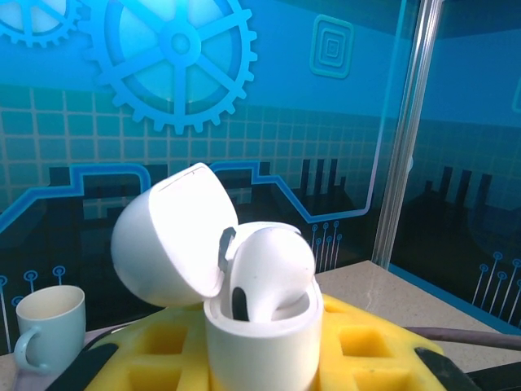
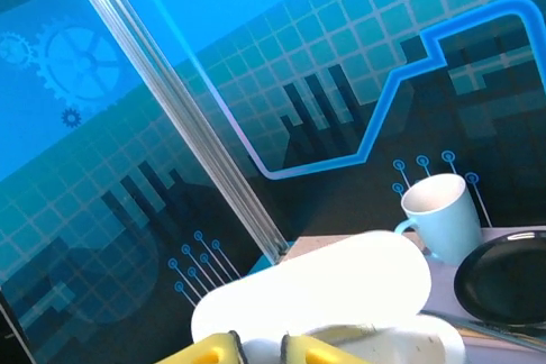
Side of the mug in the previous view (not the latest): left.
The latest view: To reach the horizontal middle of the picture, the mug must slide left.
